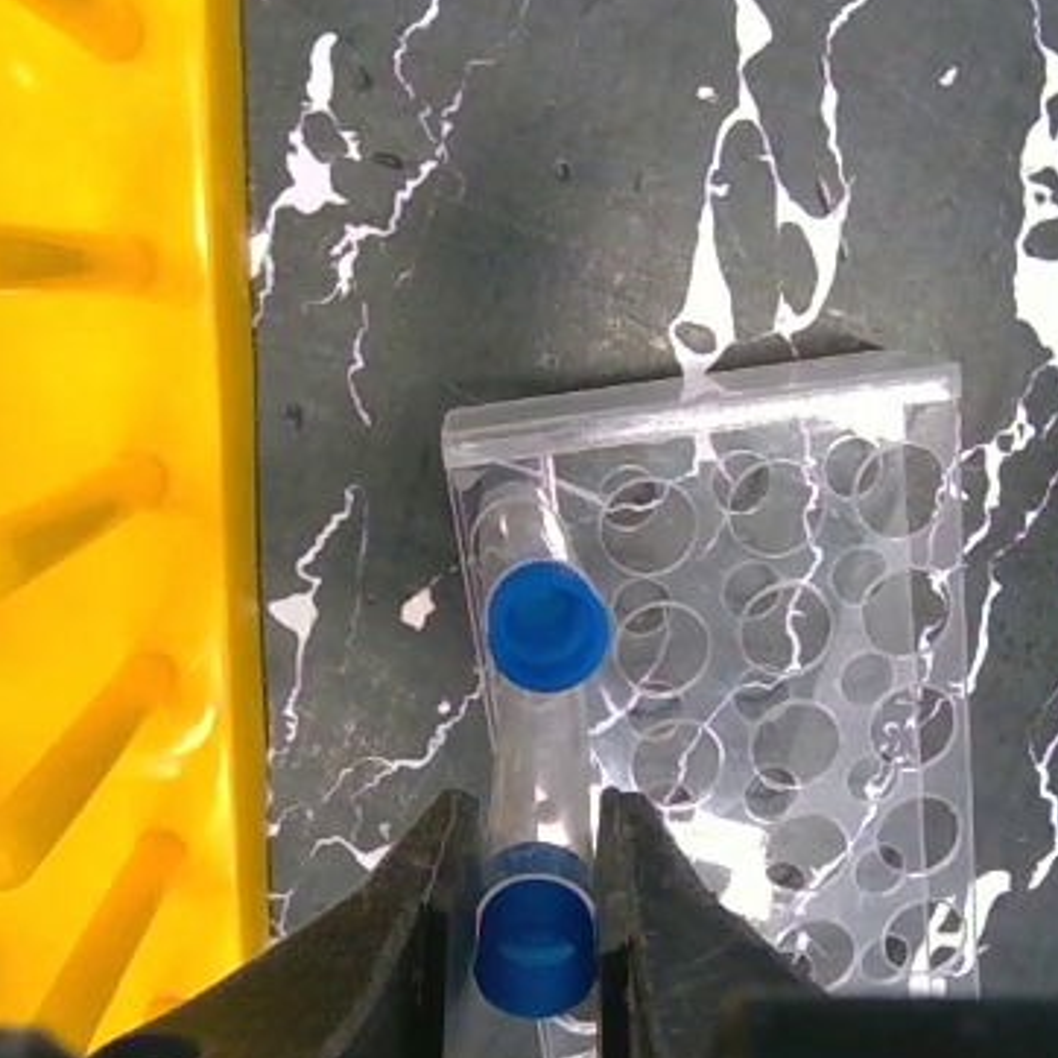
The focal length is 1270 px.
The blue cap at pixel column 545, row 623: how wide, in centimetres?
1.3
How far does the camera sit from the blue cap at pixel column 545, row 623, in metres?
0.135
